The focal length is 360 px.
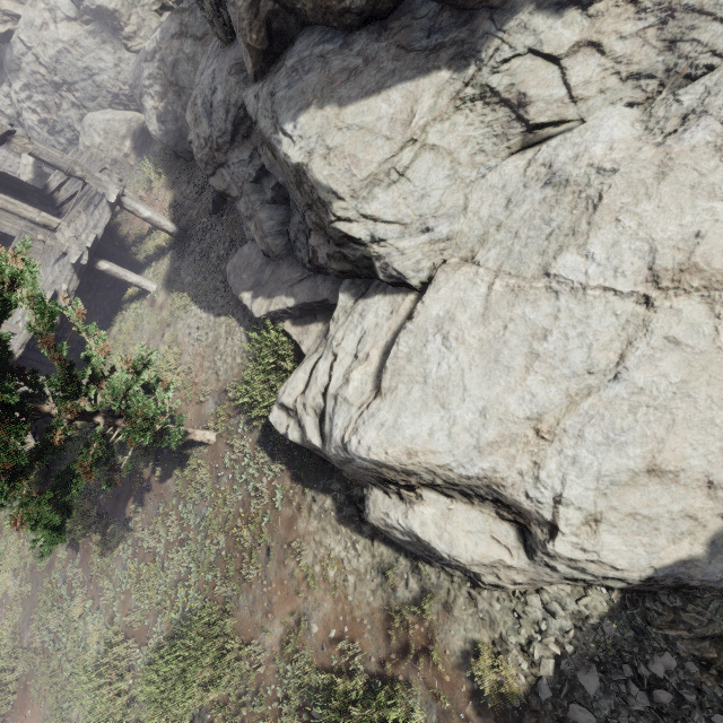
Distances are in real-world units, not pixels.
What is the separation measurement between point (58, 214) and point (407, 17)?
635 inches

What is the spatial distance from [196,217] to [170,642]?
41.2 feet

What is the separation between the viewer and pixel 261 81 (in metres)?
5.75

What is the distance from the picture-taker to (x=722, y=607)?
11.9ft

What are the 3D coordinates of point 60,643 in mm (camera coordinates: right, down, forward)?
(-8211, 7687, 9859)

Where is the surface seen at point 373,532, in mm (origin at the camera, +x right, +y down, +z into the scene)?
(194, 2800, 5914)

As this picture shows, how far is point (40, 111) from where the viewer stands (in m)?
19.3

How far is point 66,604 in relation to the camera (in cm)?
1033

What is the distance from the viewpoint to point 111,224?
18.1m

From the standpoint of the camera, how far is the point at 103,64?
57.3 ft

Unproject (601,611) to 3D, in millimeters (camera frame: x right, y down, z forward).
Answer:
(2737, 2853, 4121)

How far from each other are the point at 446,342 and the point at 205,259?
33.6 ft

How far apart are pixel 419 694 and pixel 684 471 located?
4327 mm

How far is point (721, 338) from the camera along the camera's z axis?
3.36 meters

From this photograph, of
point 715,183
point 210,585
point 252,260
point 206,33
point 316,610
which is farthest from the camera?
point 206,33

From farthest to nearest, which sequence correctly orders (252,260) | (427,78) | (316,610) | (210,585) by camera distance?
(252,260) > (210,585) > (316,610) > (427,78)

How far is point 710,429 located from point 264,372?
7221mm

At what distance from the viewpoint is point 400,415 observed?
4254mm

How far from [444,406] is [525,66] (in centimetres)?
416

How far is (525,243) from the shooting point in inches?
167

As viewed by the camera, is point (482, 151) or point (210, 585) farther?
point (210, 585)

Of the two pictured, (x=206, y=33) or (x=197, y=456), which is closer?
(x=197, y=456)

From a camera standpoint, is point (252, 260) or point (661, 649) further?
point (252, 260)
